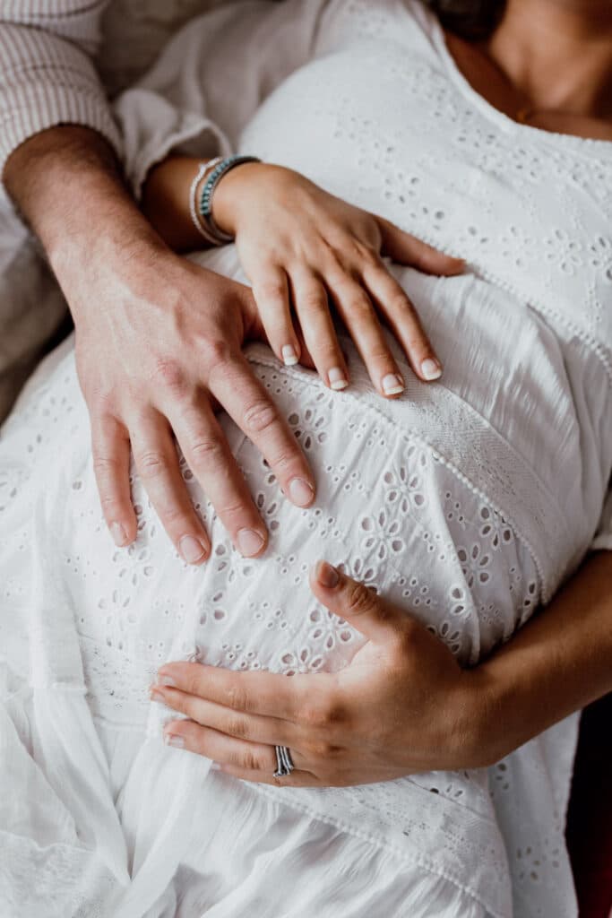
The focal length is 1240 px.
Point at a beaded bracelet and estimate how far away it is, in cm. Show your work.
Pixel: (211, 192)
Endpoints: (208, 233), (229, 156)
Size in pixels = √((229 − 208)² + (233 − 156)²) = 80 px
Physical size ≈ 5.0 cm
Depth = focal length × physical size / size in pixels = 1240 × 5.0 / 80 = 77.5 cm
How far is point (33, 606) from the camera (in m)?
0.672
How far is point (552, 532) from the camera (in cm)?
70.3
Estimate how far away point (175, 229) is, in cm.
81.3
